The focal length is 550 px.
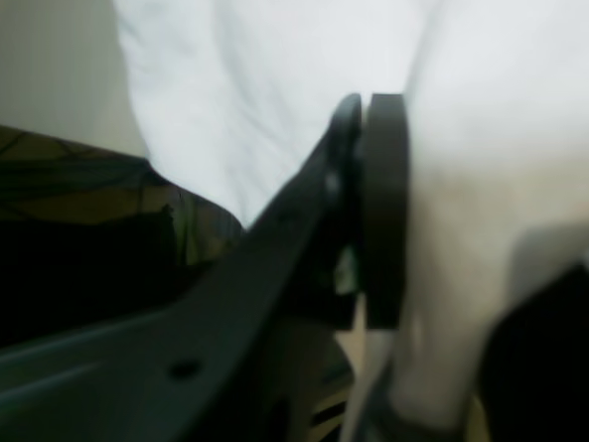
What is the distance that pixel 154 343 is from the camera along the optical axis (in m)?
0.067

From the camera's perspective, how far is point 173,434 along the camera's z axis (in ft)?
0.176

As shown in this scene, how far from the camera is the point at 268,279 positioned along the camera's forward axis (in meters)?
0.075

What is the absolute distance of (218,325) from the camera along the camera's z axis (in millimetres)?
68

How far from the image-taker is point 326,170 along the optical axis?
0.312 ft

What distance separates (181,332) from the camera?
0.224 ft

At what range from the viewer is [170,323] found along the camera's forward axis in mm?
70
